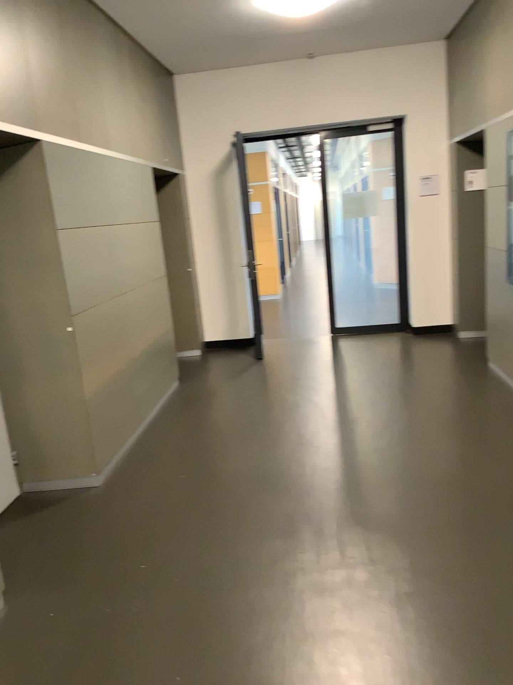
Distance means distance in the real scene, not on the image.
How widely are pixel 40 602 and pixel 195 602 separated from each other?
2.29 ft

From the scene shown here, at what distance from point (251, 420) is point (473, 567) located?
2.24 metres

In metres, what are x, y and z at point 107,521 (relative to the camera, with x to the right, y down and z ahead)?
(-0.81, 1.02, 3.11)

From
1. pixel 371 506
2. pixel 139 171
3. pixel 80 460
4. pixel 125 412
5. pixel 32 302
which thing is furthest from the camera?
pixel 139 171

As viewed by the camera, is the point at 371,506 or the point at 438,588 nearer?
the point at 438,588

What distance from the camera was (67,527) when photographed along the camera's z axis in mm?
3098

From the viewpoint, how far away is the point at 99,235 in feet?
13.0

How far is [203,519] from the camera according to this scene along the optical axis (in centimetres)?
304

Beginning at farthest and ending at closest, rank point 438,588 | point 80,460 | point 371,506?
point 80,460
point 371,506
point 438,588

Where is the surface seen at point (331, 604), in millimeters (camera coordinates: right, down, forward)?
(307, 1088, 2299)

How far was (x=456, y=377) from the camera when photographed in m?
4.99

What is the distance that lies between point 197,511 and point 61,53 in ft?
9.39

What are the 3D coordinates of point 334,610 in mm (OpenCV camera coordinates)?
(313, 1095, 2268)

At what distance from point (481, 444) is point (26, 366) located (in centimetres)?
286

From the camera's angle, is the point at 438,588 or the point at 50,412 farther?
the point at 50,412

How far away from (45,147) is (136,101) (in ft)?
6.67

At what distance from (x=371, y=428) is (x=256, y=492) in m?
1.15

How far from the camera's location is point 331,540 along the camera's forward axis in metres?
2.74

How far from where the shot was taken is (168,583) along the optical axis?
2.53 meters

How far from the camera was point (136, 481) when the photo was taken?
3574 mm

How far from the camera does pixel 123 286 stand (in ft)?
14.4

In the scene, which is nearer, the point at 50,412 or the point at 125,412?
the point at 50,412

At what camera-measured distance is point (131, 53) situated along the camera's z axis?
4.99 meters
